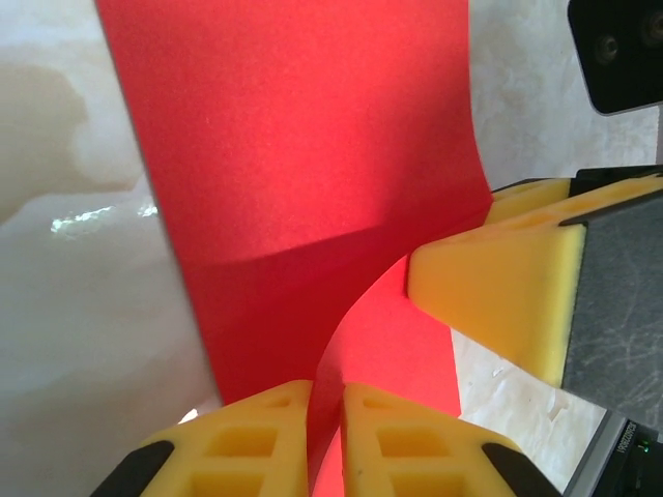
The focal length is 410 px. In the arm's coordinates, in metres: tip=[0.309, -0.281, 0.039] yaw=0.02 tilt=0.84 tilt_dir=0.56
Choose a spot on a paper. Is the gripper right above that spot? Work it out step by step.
Paper: pixel (312, 155)
Where the gripper would land: (275, 376)
Offset right in the image ~ 0.012 m
Offset up in the image ~ 0.060 m
Image right, in the arm's axes = (cos(yaw), sin(yaw)) = (cos(0.02), sin(0.02)) = (1.000, 0.020)
Image up, in the arm's axes = (-sin(yaw), cos(yaw)) = (-0.020, 1.000)
Move = offset right * image right + offset up * image up = 0.012 * (1.000, 0.020) + 0.060 * (-0.020, 1.000) = (0.011, 0.060) m
New position = tip + move = (0.309, -0.281) + (0.011, 0.060) = (0.320, -0.221) m
Distance to move = sqrt(0.011**2 + 0.060**2) = 0.061 m
Lined up (within 0.02 m)? 0.061 >= 0.02, so no
